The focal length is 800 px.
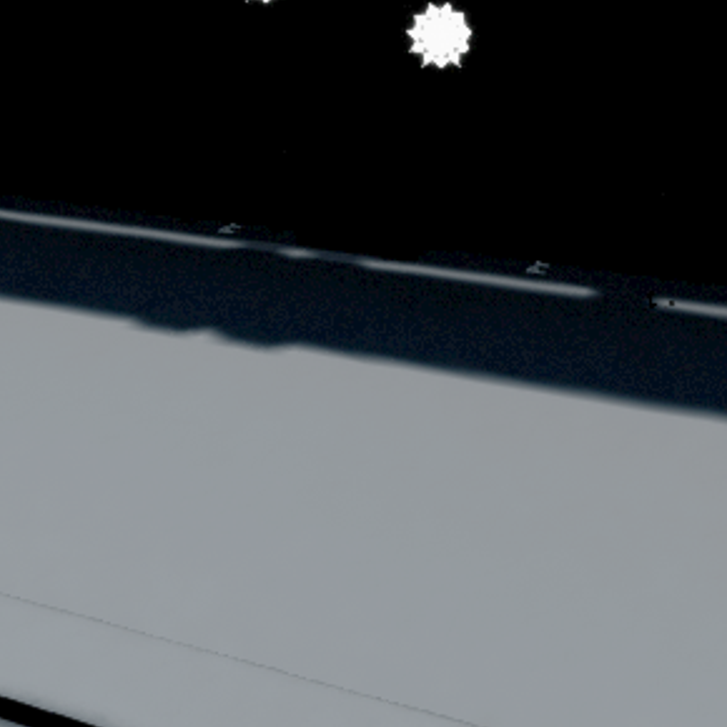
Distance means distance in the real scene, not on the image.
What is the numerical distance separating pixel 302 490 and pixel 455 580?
95 cm

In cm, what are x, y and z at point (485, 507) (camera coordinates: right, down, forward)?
(60, 68, 377)

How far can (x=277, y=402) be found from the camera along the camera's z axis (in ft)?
15.2

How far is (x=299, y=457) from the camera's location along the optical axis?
166 inches

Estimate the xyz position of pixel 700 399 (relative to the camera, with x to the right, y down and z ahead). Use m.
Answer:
(1.89, 0.21, 4.22)

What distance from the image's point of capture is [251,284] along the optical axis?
585 cm

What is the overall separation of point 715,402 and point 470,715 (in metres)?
2.27

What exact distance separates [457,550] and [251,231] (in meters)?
3.82

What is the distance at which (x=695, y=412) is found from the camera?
4.14 m

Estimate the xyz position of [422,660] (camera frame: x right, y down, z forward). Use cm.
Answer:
(25, 114, 313)

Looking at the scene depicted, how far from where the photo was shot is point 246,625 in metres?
3.38

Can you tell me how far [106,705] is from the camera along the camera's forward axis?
315 centimetres

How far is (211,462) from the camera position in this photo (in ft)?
14.0

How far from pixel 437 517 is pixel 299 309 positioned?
217cm

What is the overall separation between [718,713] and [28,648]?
2.62m

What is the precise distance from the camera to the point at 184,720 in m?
3.03

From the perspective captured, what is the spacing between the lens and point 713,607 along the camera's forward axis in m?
3.11

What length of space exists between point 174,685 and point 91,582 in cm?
74
